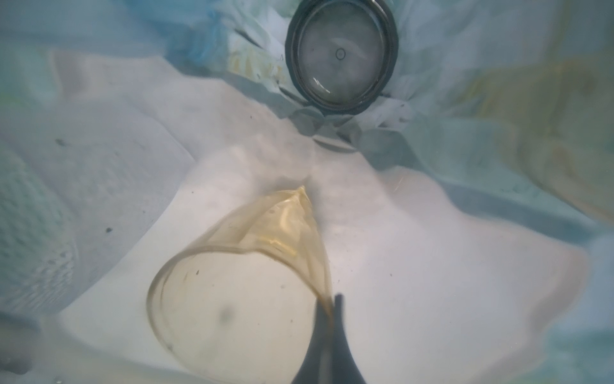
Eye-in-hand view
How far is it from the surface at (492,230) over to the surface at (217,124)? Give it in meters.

0.200 meters

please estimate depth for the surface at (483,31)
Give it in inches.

4.7 inches

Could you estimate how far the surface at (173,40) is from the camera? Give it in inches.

5.0 inches

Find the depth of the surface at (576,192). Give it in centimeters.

14.7 centimeters

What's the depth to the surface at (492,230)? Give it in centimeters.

15.3 centimeters

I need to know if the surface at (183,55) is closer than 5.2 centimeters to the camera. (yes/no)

no

